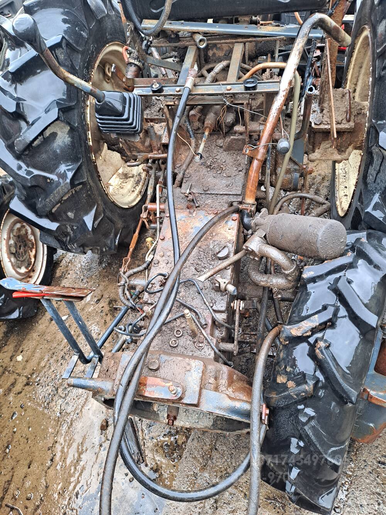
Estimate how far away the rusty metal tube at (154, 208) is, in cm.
114.0
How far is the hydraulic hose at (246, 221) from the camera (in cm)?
110.0
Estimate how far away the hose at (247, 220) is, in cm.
110.0
